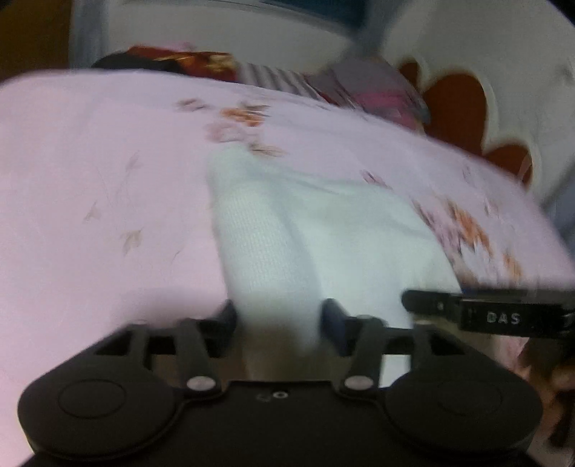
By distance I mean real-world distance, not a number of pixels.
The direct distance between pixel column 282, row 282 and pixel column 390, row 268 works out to 10.0 cm.
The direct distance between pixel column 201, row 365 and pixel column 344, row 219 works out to 17.0 cm.
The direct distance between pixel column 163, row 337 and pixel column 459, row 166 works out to 74.8 cm.
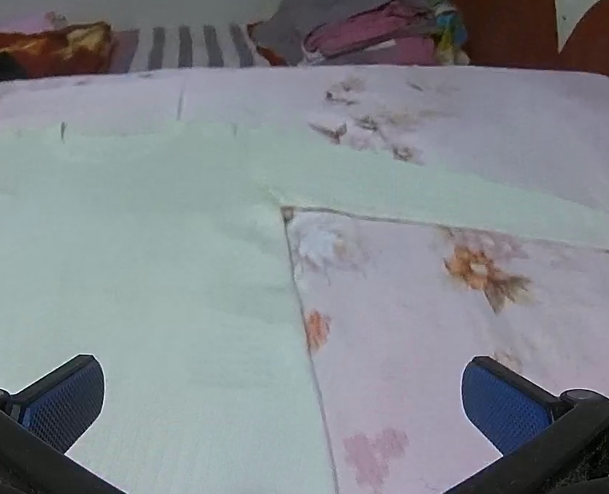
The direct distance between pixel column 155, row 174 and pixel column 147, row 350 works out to 24.4 cm.
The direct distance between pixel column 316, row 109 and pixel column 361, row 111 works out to 6.3 cm.
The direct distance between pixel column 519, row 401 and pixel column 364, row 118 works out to 63.7 cm.
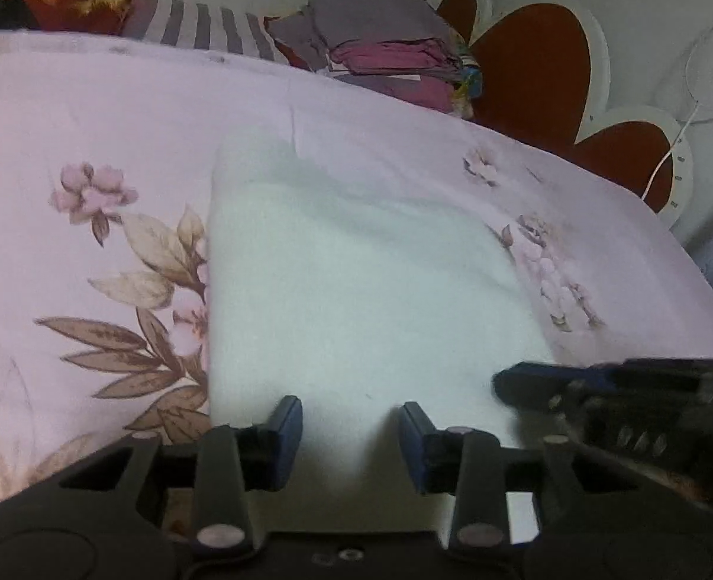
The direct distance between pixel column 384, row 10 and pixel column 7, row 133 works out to 142.2 cm.
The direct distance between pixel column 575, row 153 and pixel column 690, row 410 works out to 119.9 cm.
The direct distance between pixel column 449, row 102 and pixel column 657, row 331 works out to 108.6 cm.
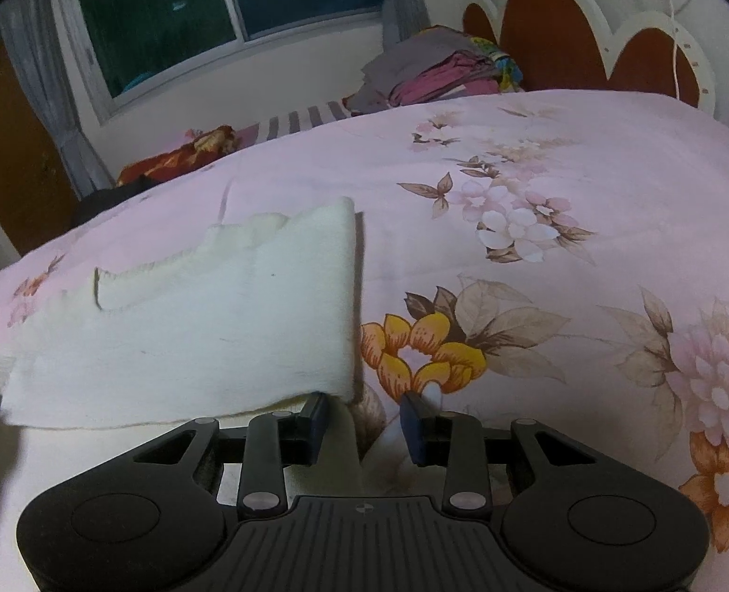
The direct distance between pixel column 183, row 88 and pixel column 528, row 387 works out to 196.4 cm.
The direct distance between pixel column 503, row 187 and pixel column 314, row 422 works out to 24.5 cm.
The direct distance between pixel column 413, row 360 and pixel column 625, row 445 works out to 11.2 cm.
